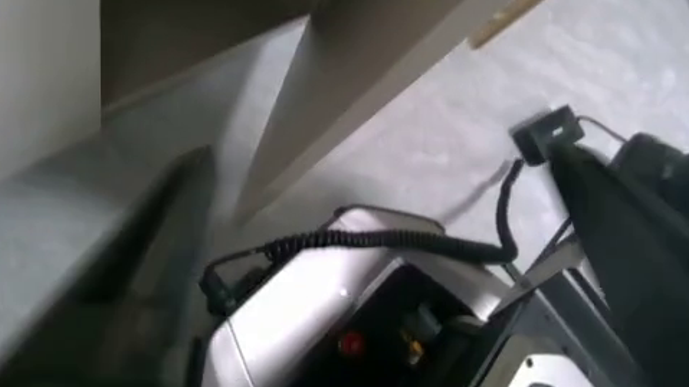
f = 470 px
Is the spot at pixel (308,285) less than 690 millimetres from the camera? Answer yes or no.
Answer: Yes
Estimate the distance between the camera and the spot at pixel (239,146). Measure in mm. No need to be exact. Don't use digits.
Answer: Seven hundred eighty-one millimetres
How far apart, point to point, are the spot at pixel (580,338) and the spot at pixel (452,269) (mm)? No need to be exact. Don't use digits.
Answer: Two hundred eleven millimetres
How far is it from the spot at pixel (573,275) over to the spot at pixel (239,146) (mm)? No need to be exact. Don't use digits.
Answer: Five hundred forty-eight millimetres
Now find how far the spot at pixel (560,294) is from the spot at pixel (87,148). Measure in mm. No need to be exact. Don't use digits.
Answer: Six hundred thirty-nine millimetres
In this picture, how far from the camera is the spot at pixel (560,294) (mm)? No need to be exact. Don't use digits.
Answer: Four hundred twenty-seven millimetres
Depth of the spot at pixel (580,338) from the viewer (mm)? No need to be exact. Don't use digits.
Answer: Four hundred twenty-eight millimetres
